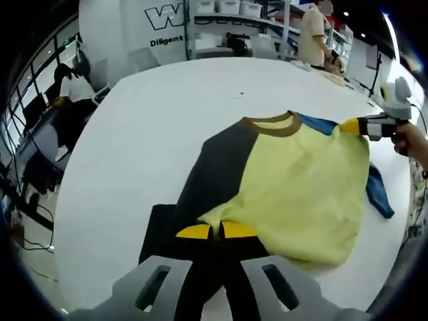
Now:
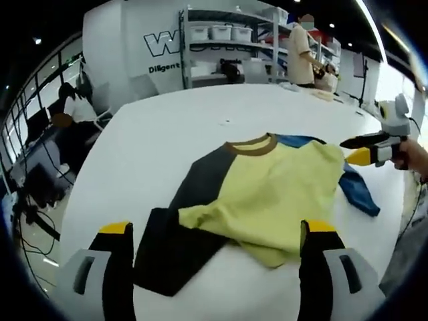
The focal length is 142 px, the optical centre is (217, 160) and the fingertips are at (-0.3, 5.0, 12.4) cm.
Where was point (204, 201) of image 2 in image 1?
[223, 196]
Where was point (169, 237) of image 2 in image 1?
[179, 247]
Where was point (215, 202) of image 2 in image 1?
[237, 198]
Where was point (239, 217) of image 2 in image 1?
[266, 217]
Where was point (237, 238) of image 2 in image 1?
[267, 247]
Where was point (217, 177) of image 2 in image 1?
[237, 162]
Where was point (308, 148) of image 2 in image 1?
[334, 134]
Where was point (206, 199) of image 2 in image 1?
[226, 193]
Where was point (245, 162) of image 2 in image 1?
[268, 144]
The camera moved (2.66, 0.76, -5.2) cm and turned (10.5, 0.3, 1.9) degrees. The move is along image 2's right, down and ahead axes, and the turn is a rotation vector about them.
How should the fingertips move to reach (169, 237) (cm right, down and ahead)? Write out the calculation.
Same point in image 1: (179, 247)
Lens distortion: significant, but it mostly cancels in the depth
Without the rotation = (179, 247) rotated by (-10.5, -0.3, -1.9) degrees = (176, 290)
Shift in y = 290 - 237 = 53 px
Pixels from centre = 290 - 160 = 130 px
Depth = (focal length * move down - pixels from centre * move ahead) / shift = (142 * 0.76 - 130 * (-5.2)) / 53 = (107.92 - (-676)) / 53 = 783.92 / 53 = 14.8 cm
Right of the camera ~ -5.8 cm
Down from the camera ~ 9.4 cm
From the fingertips = (right, down, depth) - fingertips = (-5.8, 9.4, 14.8) - (-0.3, 5.0, 12.4) = (-5.5, 4.4, 2.4) cm
If I closed now, would that point be between the fingertips? no
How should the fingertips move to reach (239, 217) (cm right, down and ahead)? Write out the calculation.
Same point in image 1: (266, 217)
Lens distortion: too large to triangulate
Depth ~ 15.6 cm
Right of the camera ~ 2.6 cm
Down from the camera ~ 6.6 cm
From the fingertips = (right, down, depth) - fingertips = (2.6, 6.6, 15.6) - (-0.3, 5.0, 12.4) = (2.9, 1.6, 3.2) cm
If I closed now, would that point be between the fingertips? no
